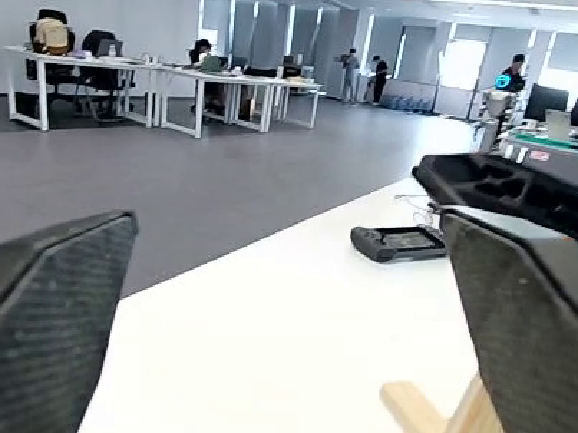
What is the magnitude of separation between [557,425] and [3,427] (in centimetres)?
7.3

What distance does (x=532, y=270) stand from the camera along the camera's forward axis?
6.2cm

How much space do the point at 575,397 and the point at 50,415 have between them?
0.075 metres

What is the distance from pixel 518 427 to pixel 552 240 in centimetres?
3.1

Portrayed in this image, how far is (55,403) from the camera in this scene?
0.070 m

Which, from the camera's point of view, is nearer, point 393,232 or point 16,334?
point 16,334

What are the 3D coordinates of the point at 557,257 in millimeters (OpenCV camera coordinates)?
(40, 6, 63)

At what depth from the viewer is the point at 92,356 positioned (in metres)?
0.082

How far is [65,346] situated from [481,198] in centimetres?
17.5

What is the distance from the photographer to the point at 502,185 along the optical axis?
0.659 feet

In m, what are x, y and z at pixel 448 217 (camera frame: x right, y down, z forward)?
(0.034, 0.000, 0.091)

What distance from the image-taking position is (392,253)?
84.0 centimetres

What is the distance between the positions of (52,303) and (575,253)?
8.0 centimetres

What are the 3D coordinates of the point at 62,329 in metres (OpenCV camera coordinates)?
(-0.036, 0.018, 0.072)

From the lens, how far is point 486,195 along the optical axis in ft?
0.645

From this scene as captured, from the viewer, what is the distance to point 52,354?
6.9cm

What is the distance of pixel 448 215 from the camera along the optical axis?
3.58 inches

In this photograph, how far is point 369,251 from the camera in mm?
854

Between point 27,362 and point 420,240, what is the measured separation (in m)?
0.919
